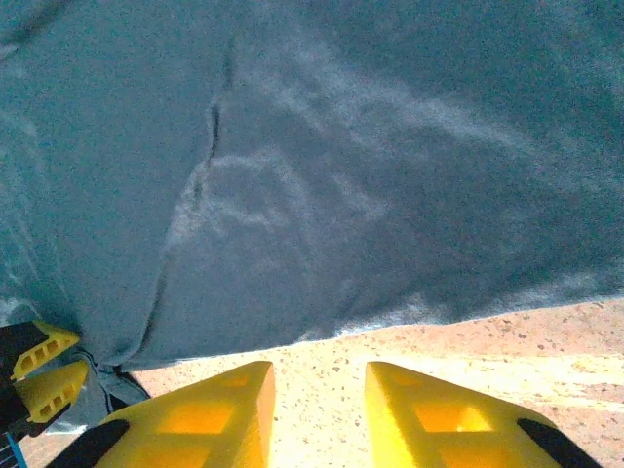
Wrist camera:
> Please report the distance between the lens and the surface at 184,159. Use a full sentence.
The surface at 184,159 lies at roughly 0.234 m from the camera.
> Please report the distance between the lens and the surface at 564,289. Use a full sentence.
The surface at 564,289 lies at roughly 0.145 m from the camera.
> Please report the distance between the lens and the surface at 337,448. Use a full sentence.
The surface at 337,448 lies at roughly 0.229 m from the camera.
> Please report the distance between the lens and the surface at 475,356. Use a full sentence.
The surface at 475,356 lies at roughly 0.170 m from the camera.
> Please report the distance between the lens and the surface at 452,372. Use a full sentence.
The surface at 452,372 lies at roughly 0.177 m from the camera.
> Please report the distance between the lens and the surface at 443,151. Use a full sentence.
The surface at 443,151 lies at roughly 0.155 m from the camera.
